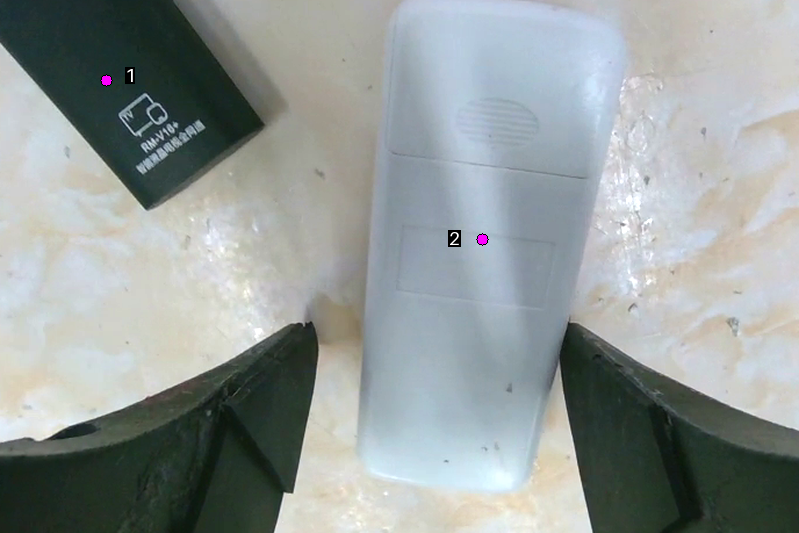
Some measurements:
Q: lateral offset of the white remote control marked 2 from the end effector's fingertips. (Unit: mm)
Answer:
13 to the right
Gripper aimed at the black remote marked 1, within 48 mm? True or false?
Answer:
False
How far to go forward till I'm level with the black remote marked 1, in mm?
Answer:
28
